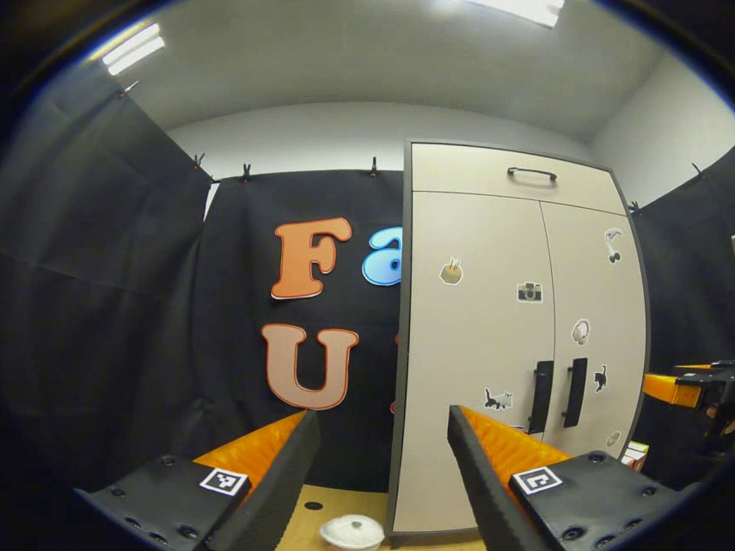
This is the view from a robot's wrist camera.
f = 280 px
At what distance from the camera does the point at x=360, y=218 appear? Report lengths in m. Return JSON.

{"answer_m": 0.979}

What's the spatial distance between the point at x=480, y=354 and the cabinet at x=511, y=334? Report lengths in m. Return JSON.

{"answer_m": 0.067}

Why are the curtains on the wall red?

They aren't red; they're black.

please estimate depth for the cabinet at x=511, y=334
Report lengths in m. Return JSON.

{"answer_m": 0.404}

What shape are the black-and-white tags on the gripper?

Roughly square.

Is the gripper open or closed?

Open.

